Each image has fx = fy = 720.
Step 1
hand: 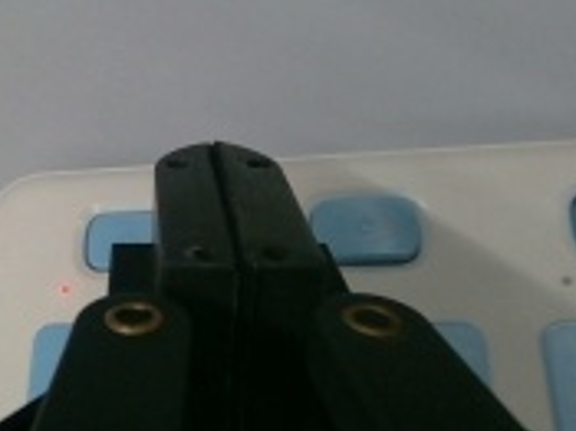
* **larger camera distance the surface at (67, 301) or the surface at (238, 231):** surface at (67, 301)
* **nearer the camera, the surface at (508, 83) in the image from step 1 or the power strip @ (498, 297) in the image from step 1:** power strip @ (498, 297) in the image from step 1
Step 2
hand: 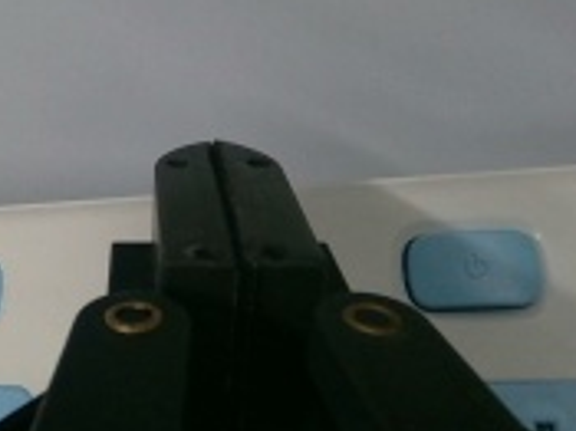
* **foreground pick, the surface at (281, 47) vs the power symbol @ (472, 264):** power symbol @ (472, 264)
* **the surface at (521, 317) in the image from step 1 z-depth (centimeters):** 12.2
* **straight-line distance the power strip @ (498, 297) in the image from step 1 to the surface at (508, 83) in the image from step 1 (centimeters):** 6.1
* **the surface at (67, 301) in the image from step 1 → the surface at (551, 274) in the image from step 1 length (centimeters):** 8.1
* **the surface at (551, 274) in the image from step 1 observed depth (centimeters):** 12.5
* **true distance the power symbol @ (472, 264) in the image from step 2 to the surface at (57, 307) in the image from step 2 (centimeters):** 6.5
